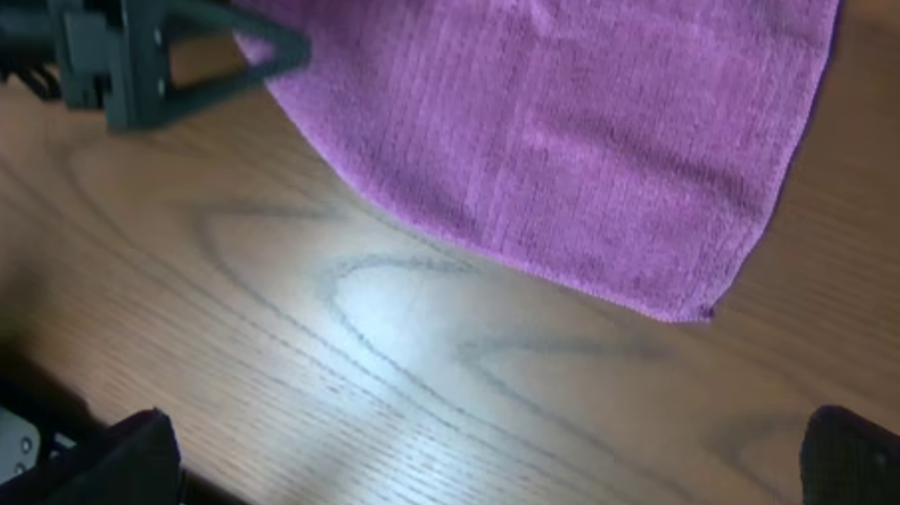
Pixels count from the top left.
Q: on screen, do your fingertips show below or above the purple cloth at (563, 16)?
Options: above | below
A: below
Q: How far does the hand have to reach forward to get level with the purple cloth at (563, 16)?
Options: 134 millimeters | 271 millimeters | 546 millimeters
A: 271 millimeters
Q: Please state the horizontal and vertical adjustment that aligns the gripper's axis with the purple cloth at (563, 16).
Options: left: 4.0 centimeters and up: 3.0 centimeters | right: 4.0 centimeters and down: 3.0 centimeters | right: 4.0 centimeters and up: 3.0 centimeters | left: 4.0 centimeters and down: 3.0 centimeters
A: right: 4.0 centimeters and up: 3.0 centimeters
